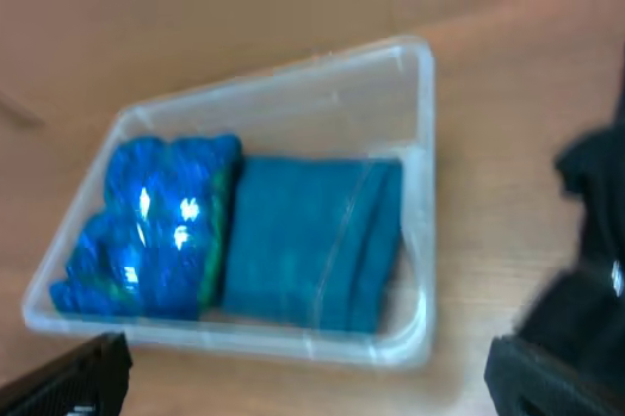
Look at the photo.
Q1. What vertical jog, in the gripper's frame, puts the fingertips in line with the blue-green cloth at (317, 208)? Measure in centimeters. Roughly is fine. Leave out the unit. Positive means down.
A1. 8

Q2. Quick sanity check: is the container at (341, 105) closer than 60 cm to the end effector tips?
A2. yes

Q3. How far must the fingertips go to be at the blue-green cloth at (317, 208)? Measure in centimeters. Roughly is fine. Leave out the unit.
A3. 29

